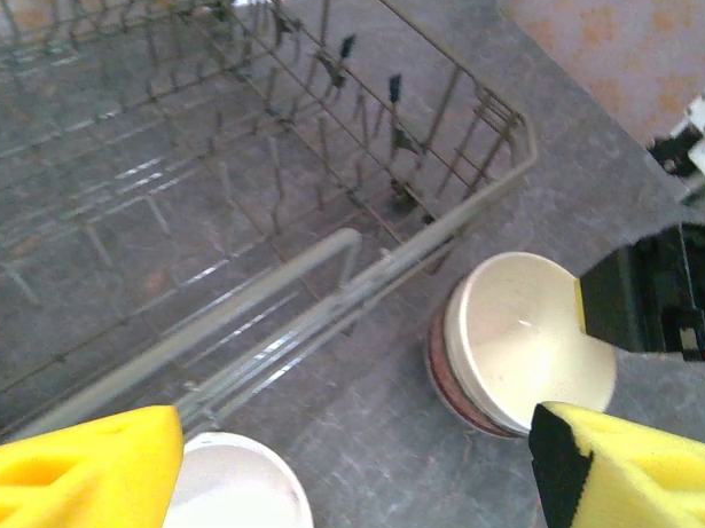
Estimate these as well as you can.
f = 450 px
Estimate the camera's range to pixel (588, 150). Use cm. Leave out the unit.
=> 52.2
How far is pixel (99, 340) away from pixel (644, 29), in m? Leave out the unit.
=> 0.684
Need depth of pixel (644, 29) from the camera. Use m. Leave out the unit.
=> 0.549
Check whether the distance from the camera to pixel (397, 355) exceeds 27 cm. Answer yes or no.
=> yes
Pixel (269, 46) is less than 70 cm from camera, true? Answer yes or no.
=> yes
